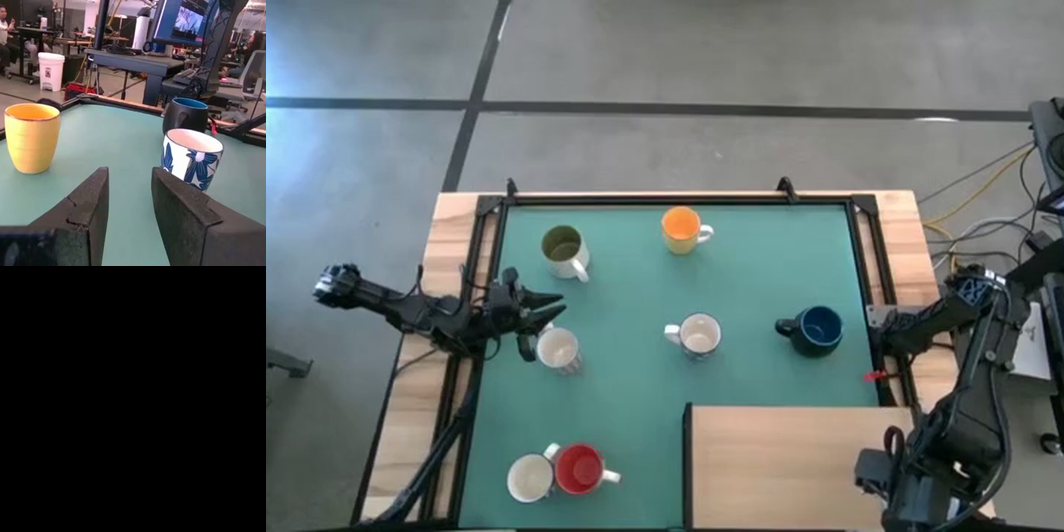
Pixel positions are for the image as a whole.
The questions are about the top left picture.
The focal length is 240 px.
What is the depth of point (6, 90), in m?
3.547
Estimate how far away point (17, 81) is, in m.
4.065
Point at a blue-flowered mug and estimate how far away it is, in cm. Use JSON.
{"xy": [192, 157], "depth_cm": 31.1}
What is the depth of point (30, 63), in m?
4.086
